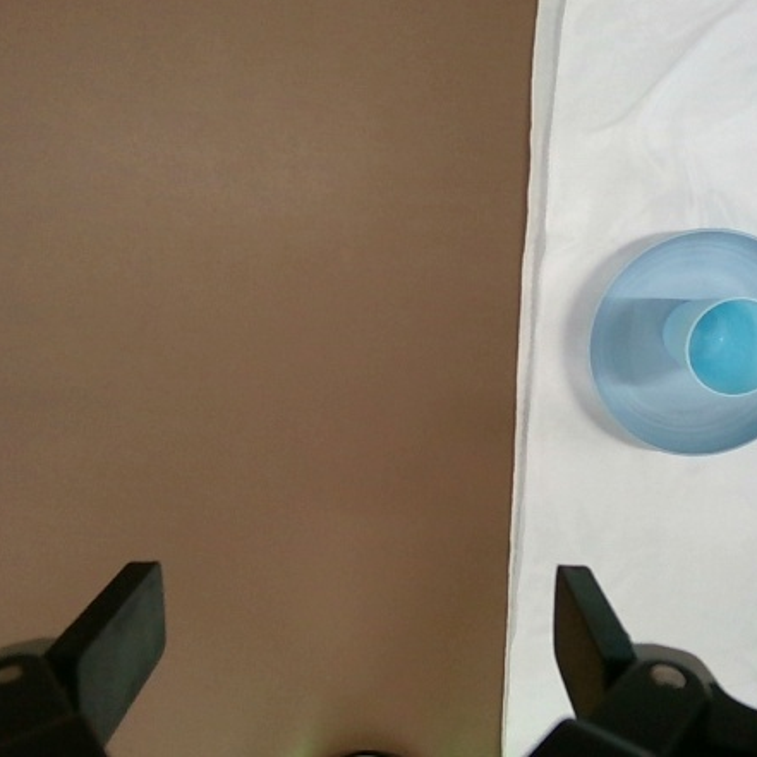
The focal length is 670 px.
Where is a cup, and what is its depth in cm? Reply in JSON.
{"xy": [728, 340], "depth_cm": 55.4}
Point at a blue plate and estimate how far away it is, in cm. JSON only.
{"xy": [647, 392], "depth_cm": 59.3}
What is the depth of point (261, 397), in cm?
62.0
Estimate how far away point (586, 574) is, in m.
0.14
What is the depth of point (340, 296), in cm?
59.9
